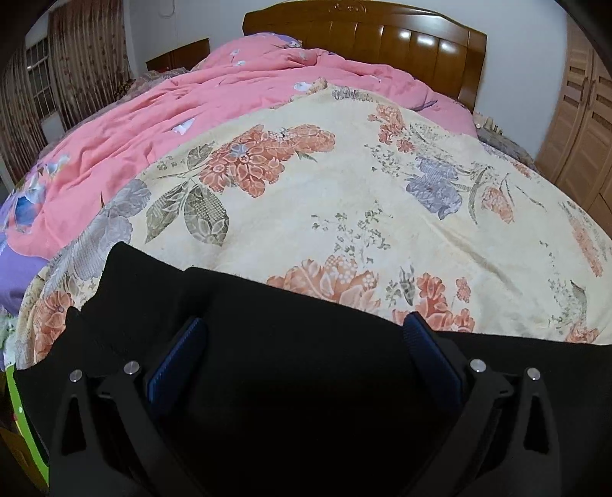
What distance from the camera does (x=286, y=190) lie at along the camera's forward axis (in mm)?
181

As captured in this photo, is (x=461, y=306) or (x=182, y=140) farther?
(x=182, y=140)

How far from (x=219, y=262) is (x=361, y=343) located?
9.3cm

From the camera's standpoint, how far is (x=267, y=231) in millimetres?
154

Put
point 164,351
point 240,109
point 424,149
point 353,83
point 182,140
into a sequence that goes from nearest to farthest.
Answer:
point 164,351 < point 424,149 < point 182,140 < point 240,109 < point 353,83

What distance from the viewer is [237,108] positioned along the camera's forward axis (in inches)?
16.98

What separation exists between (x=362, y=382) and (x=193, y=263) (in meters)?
0.116

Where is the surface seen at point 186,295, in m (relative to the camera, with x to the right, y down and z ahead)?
(-0.060, 0.022, 0.108)

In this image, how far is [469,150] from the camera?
9.98 inches

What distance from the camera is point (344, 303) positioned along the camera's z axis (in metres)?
0.122

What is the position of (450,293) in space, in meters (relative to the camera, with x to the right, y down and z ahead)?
(0.089, 0.025, 0.125)

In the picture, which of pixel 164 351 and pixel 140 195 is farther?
pixel 140 195

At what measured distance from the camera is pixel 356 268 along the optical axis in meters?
0.136

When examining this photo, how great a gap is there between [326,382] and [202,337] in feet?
0.194

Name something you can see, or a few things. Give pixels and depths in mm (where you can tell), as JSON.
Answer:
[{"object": "pink quilt", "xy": [184, 114], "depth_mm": 451}, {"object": "cream blanket", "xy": [344, 199], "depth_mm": 177}, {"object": "wardrobe", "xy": [578, 137]}, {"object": "glossy wooden headboard", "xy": [383, 39]}]

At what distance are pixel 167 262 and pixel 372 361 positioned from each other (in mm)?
133

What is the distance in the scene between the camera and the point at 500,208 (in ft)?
0.581

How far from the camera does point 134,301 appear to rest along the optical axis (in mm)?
103
